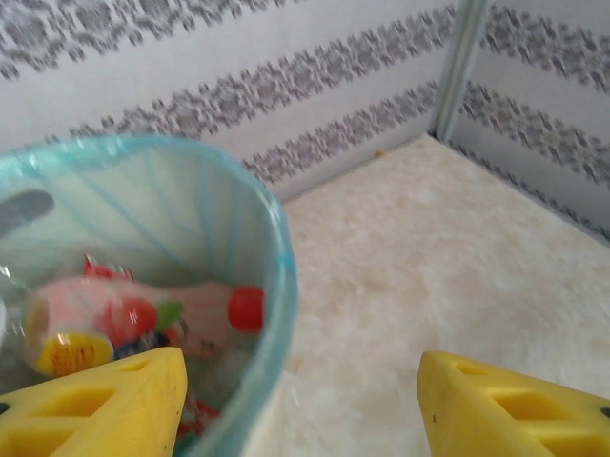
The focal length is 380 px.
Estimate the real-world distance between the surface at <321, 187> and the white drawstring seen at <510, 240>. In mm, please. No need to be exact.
No white drawstring in view
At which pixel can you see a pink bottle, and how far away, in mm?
<143, 314>, 266mm
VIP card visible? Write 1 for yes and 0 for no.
0
